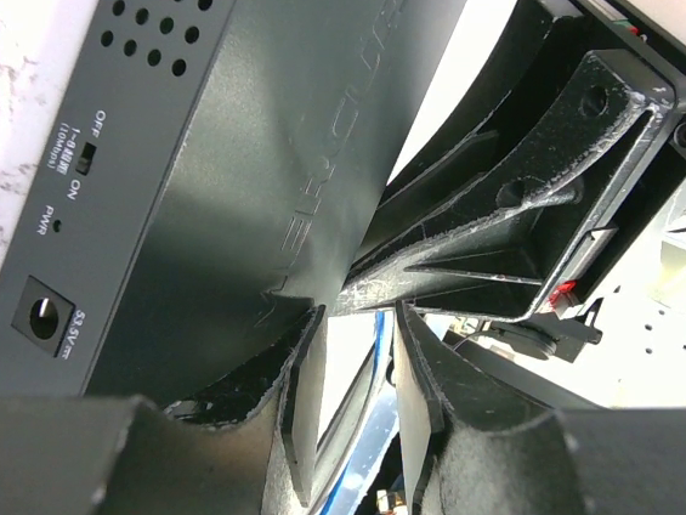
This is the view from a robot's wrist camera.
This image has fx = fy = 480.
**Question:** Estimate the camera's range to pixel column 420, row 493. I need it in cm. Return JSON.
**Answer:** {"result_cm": 7.8}

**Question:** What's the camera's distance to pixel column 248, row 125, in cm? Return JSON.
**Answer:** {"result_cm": 7.6}

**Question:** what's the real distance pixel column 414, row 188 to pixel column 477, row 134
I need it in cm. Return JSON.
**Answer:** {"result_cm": 2.8}

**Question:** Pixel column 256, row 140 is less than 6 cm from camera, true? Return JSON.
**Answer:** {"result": false}

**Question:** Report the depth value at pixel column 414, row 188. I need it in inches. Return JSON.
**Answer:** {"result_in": 6.6}

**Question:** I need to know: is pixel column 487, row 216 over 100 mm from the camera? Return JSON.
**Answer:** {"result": true}

